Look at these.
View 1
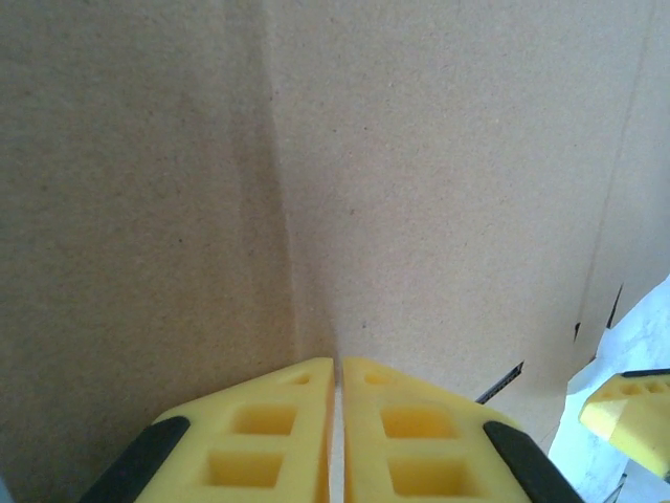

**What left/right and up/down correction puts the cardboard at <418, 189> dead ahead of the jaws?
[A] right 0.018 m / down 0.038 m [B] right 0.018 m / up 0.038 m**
B

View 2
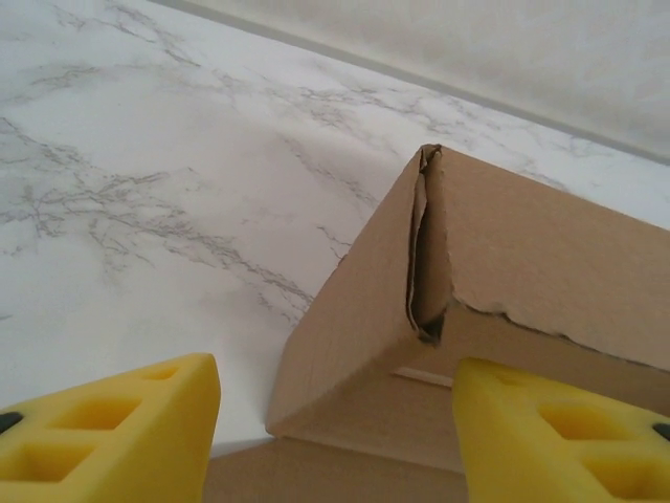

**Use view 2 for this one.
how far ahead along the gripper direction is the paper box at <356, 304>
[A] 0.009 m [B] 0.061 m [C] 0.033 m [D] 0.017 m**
C

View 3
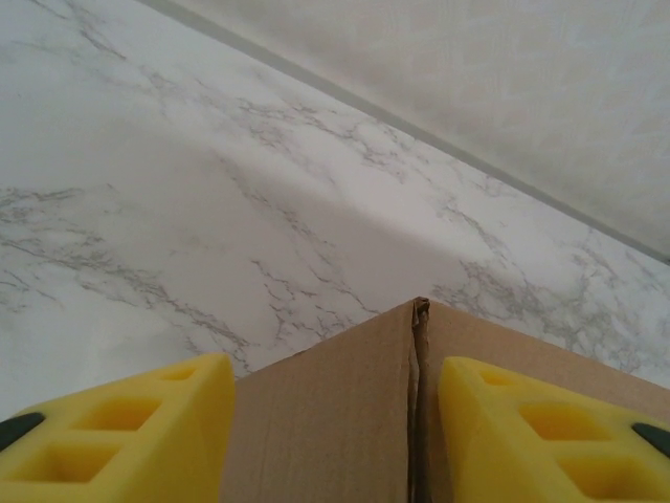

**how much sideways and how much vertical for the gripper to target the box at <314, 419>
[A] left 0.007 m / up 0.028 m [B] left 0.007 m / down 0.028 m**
B

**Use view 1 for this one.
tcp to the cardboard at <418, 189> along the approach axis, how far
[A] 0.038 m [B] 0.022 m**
B

